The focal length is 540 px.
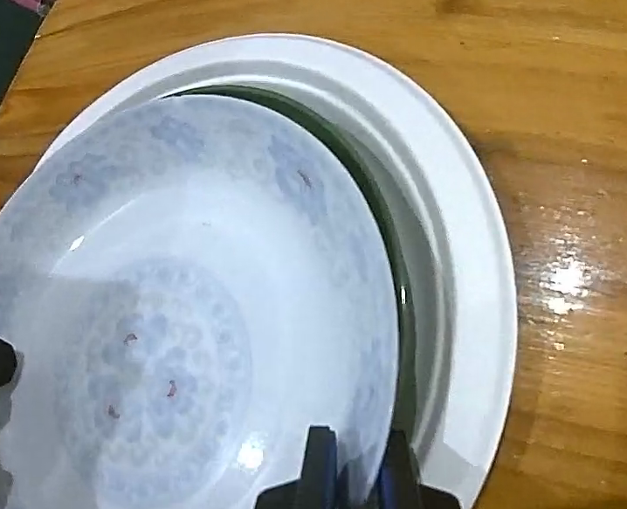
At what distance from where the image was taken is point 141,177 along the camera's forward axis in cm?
18.6

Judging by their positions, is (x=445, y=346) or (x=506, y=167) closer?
(x=445, y=346)

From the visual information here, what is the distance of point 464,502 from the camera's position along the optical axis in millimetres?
116

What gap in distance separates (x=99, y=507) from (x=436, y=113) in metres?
0.167

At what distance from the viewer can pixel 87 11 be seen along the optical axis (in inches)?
11.88

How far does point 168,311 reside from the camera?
0.170 metres

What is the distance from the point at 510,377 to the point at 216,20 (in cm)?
20.9

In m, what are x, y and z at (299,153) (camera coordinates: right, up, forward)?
(-0.004, 0.028, 0.148)

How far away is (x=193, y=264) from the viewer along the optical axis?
17.2cm

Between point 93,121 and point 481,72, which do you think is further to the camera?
point 93,121

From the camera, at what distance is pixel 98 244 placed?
0.190 meters

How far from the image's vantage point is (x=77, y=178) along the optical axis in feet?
0.616

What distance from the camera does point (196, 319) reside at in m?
0.165

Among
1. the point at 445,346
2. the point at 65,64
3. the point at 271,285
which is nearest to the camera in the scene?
the point at 445,346

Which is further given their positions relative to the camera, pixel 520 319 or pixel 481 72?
pixel 481 72

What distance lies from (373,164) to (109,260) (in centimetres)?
10.1

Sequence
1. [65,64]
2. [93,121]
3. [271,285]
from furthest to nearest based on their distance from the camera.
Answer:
[65,64] → [93,121] → [271,285]

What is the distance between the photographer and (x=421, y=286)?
0.141 meters

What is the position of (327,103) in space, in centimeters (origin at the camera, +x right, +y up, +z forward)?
(0.4, 5.0, 17.3)

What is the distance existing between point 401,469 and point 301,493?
21mm

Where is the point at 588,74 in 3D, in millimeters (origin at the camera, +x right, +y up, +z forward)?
(92, 64, 159)

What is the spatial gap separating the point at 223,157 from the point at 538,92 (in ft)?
0.351

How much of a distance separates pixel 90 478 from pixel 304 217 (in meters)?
0.115
